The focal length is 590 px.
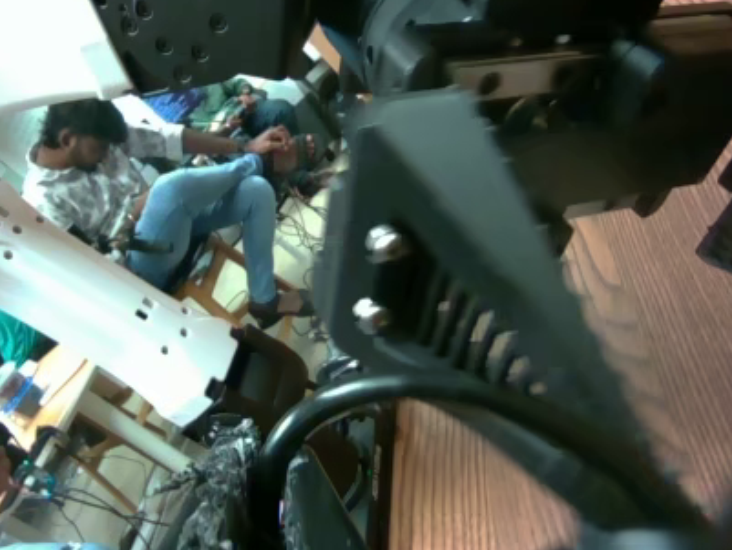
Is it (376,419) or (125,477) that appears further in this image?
(125,477)

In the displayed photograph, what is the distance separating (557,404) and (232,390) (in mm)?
304

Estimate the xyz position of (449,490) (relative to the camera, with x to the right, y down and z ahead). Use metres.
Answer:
(0.056, 0.148, 0.426)

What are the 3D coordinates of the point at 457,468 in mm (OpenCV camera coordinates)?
(62, 136, 434)

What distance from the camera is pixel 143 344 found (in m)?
0.360

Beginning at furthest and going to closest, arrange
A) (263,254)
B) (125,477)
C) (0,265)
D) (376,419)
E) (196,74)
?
(125,477)
(263,254)
(376,419)
(0,265)
(196,74)

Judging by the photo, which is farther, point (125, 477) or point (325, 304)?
point (125, 477)

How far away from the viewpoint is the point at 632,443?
94 millimetres

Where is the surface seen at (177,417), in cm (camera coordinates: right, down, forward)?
(-12.6, 9.6, 38.7)

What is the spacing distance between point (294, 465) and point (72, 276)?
31.2 centimetres

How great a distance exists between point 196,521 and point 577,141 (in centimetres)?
13.2

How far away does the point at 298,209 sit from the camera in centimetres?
311.1

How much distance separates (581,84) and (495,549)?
0.308 meters

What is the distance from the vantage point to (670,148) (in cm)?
16.4

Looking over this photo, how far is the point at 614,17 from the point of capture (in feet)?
0.476

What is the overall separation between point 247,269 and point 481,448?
171.8 cm

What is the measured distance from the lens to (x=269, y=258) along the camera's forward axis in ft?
6.737

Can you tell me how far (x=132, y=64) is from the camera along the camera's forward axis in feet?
0.718

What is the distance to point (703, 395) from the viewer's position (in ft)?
1.163

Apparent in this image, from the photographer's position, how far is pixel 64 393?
1538mm

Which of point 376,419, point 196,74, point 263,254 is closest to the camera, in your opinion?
point 196,74

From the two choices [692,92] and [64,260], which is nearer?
[692,92]

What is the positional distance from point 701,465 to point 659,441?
0.083ft
